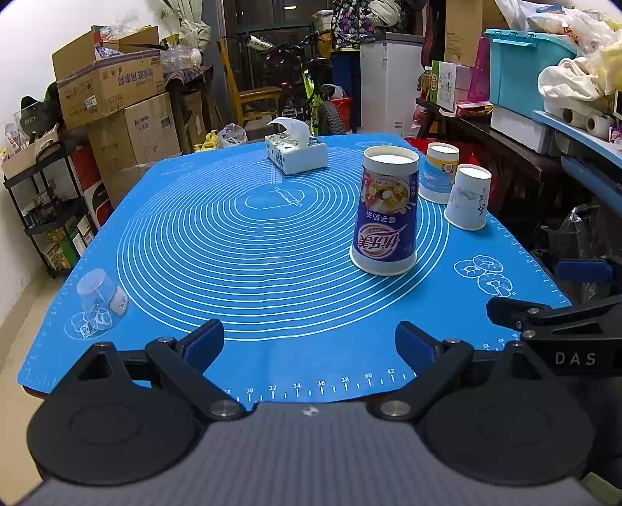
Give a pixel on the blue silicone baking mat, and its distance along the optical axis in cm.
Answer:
(240,249), 36.6 cm

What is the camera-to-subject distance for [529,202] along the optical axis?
757 millimetres

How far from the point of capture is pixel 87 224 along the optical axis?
3.330 feet

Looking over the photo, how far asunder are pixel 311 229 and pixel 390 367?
0.22m

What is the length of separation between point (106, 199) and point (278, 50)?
117.9 centimetres

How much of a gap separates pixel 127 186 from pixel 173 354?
1.27 metres

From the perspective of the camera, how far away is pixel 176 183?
564mm

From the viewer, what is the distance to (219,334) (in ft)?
0.44

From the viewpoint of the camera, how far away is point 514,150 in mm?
642

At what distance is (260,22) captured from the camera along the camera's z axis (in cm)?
241.7

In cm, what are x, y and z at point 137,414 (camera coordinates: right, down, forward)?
(-3.9, 3.6, 4.9)

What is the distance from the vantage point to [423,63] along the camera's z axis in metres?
1.17

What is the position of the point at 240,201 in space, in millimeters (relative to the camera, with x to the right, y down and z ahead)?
(-120, -88, 464)

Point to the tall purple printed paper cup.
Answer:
[384, 212]

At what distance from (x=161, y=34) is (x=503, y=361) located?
94.57 inches

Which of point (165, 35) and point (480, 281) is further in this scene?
point (165, 35)

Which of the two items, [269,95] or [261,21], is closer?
[269,95]

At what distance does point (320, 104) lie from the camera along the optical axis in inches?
40.15

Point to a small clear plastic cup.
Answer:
(99, 294)

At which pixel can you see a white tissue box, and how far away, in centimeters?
[296,153], 51.5 centimeters

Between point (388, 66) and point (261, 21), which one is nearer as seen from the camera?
point (388, 66)
